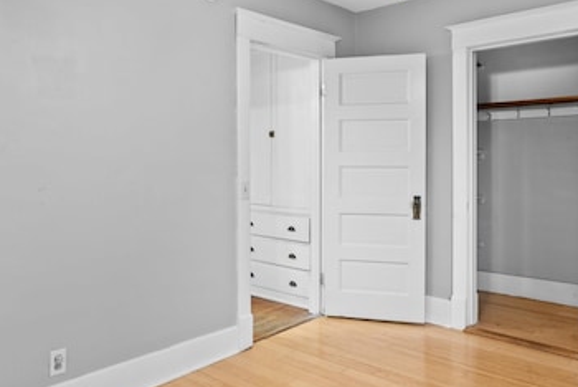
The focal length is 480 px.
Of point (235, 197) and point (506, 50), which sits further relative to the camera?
point (506, 50)

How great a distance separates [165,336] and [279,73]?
2.48 meters

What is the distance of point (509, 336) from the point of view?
3.47 meters

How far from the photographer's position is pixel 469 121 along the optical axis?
3.60m

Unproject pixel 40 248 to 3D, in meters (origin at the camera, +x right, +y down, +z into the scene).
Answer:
(-1.21, 0.27, 2.49)

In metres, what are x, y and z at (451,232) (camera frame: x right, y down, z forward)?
(1.29, 0.30, 3.71)

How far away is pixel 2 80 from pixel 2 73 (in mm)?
31

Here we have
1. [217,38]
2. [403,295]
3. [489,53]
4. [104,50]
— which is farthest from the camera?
[489,53]

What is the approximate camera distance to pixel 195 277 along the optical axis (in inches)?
124

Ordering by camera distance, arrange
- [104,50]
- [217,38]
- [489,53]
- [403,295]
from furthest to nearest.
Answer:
[489,53] > [403,295] > [217,38] > [104,50]

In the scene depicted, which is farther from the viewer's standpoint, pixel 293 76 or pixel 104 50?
pixel 293 76

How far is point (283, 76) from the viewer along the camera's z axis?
4.36 metres

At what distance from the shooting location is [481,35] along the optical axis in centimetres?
344

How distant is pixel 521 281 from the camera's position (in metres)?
4.50

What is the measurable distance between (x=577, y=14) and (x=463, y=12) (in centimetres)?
82

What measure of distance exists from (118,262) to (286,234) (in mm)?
1847

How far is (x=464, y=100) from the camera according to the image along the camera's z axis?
3.57 meters

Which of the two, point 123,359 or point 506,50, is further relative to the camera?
point 506,50

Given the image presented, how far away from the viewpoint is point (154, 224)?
2934 millimetres

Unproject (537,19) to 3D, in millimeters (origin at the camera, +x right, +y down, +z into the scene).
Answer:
(1722, -1206, 3161)

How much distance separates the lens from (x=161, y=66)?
9.59 ft

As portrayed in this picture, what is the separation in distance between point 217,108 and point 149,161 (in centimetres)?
59

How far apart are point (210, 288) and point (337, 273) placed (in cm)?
122
